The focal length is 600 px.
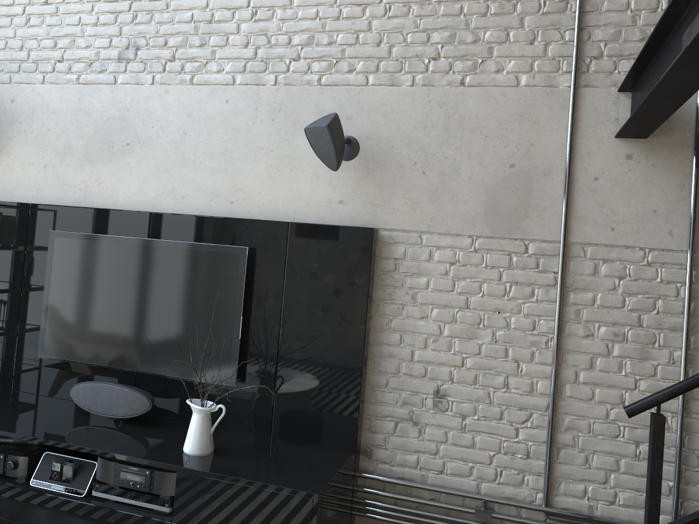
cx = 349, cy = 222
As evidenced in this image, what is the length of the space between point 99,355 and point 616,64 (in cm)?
324

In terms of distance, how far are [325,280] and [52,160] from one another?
2021 mm

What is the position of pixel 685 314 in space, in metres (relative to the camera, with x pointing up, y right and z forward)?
(-0.43, 1.57, 2.83)

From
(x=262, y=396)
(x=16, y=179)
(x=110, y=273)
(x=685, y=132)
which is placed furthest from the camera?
(x=16, y=179)

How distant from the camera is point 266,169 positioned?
3.48 m

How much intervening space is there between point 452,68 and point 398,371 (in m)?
1.64

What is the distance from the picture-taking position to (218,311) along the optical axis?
3.34 metres

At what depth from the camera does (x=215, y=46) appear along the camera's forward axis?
363 cm

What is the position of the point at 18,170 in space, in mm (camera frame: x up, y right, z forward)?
(344, -2171, 3957)

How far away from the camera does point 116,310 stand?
352 centimetres

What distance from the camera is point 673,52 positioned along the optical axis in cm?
216

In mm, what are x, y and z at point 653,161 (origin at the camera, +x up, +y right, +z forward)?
(298, 1477, 2935)

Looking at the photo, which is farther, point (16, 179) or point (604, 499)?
point (16, 179)

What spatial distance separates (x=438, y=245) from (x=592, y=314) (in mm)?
829

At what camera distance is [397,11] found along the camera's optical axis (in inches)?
131

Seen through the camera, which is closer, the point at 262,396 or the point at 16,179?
the point at 262,396

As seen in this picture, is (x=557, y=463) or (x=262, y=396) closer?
(x=557, y=463)

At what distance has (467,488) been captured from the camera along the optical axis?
3084mm

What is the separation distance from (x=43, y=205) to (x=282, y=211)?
1.57 meters

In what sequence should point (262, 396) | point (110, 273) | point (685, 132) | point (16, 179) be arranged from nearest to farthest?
1. point (685, 132)
2. point (262, 396)
3. point (110, 273)
4. point (16, 179)

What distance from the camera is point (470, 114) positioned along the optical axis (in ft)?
10.5

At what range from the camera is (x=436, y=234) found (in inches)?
126

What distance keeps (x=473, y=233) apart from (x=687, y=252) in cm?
100
